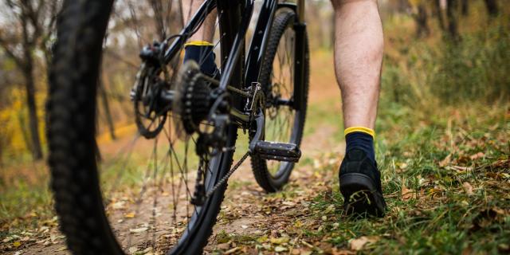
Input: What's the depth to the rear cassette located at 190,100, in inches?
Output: Around 36.9 in.
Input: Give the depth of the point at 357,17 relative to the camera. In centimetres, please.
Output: Around 124.5 cm.
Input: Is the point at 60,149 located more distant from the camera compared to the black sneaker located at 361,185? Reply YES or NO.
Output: NO.
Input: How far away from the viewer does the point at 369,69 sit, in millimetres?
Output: Around 1227 mm.
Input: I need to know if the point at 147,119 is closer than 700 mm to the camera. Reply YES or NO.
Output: NO.
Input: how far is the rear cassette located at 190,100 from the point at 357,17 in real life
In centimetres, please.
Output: Around 51.9 cm.
